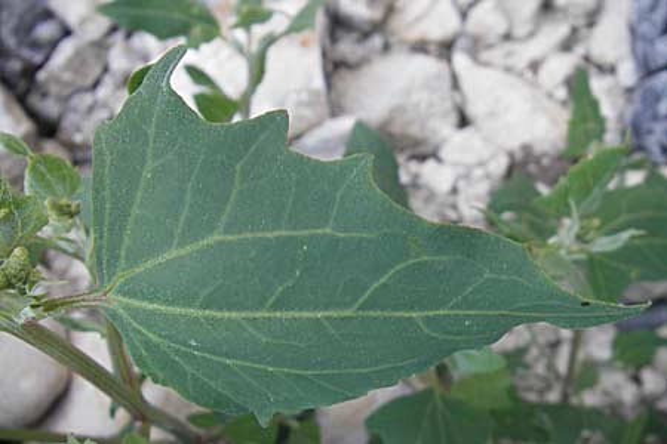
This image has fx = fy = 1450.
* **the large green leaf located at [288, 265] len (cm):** 7.0
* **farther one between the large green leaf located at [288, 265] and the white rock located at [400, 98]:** white rock
